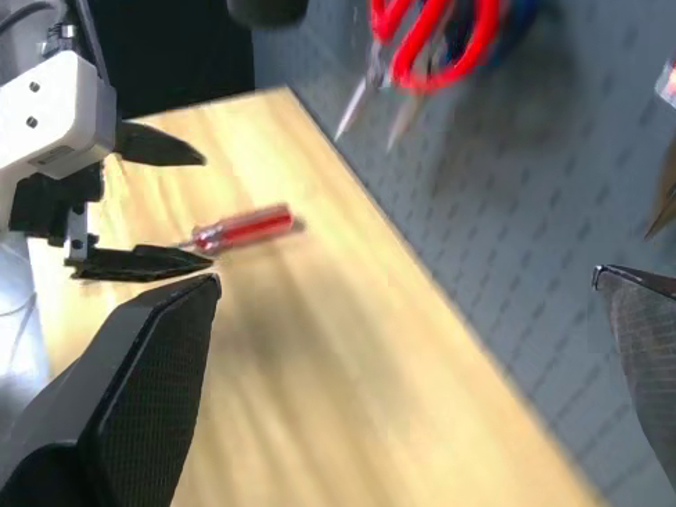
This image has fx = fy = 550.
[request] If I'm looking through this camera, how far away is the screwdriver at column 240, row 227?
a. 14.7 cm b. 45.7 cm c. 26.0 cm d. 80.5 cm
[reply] b
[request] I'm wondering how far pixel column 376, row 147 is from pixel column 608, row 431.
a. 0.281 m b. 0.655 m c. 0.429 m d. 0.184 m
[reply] a
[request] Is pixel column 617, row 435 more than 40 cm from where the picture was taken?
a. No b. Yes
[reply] a
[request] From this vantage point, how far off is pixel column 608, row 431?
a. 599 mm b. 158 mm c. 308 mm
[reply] c
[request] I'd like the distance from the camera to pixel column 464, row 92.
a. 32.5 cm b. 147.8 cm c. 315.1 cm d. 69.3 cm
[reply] a
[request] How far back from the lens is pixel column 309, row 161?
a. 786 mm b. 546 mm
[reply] b
